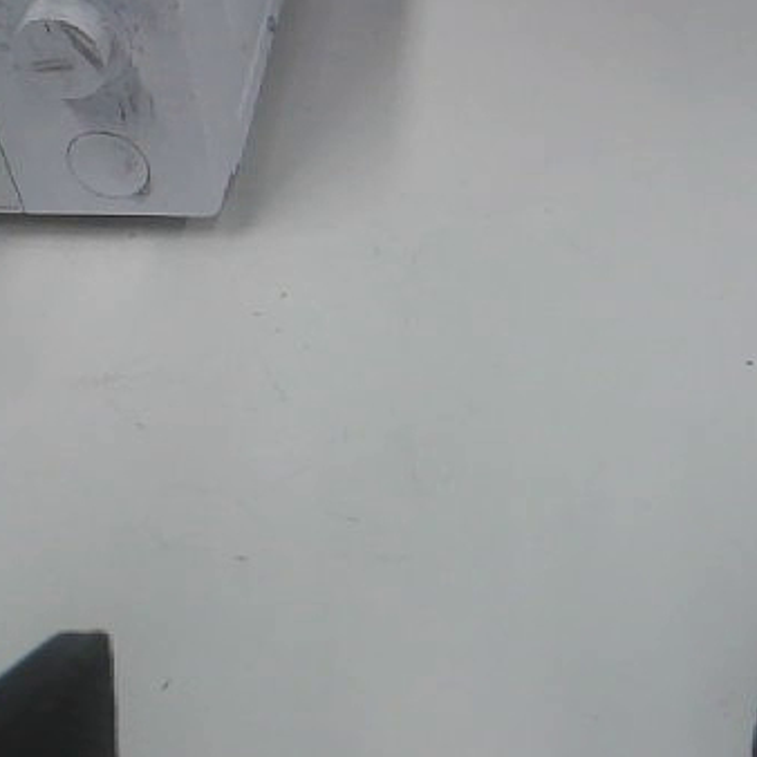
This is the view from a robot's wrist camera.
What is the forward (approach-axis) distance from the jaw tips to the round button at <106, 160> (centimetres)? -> Around 40.9 cm to go.
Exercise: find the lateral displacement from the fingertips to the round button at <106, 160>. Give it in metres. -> From here, 0.138 m left.
